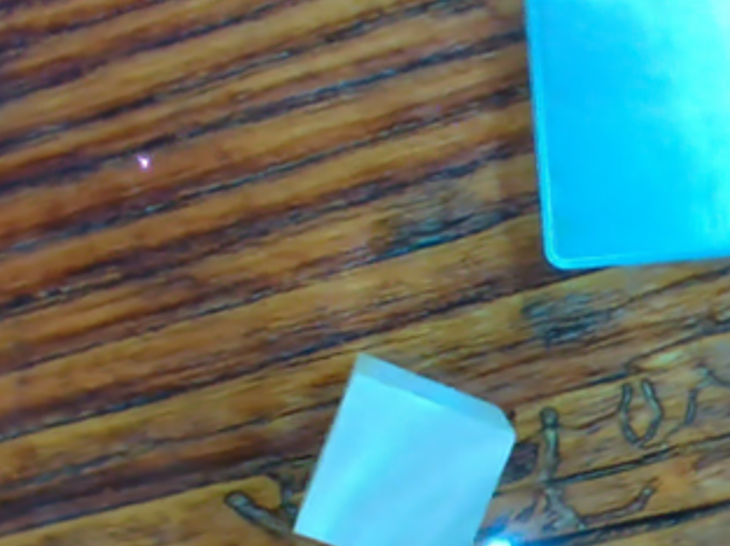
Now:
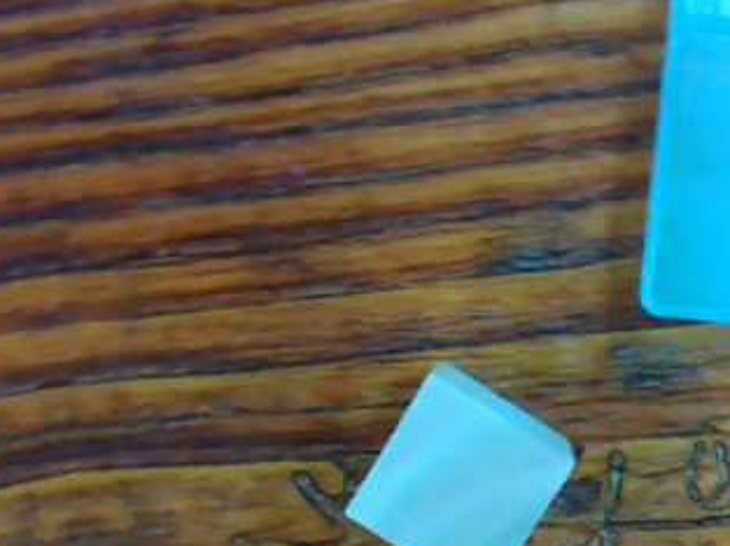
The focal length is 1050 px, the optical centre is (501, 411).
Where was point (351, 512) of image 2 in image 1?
[299, 529]
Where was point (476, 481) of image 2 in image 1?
[421, 471]
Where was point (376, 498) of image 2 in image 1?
[323, 511]
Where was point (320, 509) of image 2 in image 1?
[262, 525]
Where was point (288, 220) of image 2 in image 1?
[168, 237]
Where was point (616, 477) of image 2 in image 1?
[552, 434]
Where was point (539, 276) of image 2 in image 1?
[440, 249]
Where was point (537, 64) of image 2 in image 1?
[396, 31]
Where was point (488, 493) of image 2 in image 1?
[435, 480]
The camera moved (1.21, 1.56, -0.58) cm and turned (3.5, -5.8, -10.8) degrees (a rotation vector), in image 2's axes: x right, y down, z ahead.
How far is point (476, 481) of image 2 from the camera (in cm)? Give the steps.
In image 1: (421, 471)
Lens distortion: small
Without the rotation = (421, 471) rotated by (-3.5, 5.8, 10.8) degrees = (511, 529)
Parallax in y = 529 - 481 = 48 px
Pixels from centre = 529 - 411 = 118 px
Depth = (focal length · move down - pixels from centre · move ahead) / parallax = (1050 · 1.56 - 118 · (-0.58)) / 48 = (1638 - (-68.44)) / 48 = 1706.44 / 48 = 35.6 cm
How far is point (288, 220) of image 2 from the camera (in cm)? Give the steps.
In image 1: (168, 237)
Lens distortion: small
Without the rotation = (168, 237) rotated by (-3.5, 5.8, 10.8) degrees = (315, 258)
Parallax in y = 258 - 220 = 38 px
Pixels from centre = 258 - 411 = -153 px
Depth = (focal length · move down - pixels from centre · move ahead) / parallax = (1050 · 1.56 - (-153) · (-0.58)) / 38 = (1638 - 88.74) / 38 = 1549.26 / 38 = 40.8 cm
